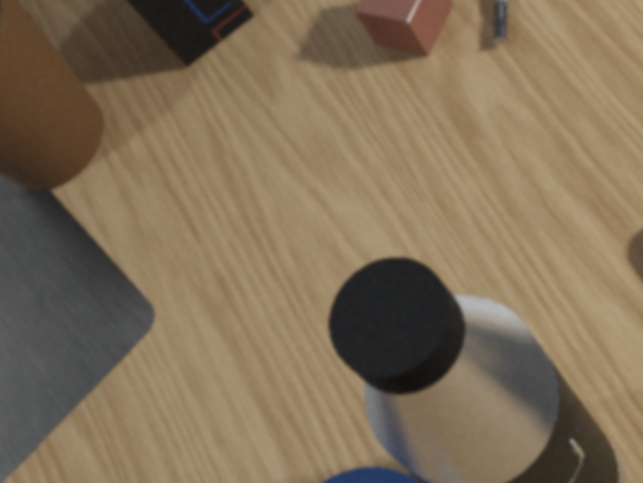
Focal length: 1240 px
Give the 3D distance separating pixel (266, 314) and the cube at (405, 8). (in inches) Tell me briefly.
My estimate is 5.3 inches.
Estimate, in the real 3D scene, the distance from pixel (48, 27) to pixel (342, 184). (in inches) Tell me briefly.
About 7.9 inches.
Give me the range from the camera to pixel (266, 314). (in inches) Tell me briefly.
Roughly 19.6 inches from the viewpoint.
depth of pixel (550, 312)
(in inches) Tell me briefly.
It's roughly 17.7 inches from the lens.
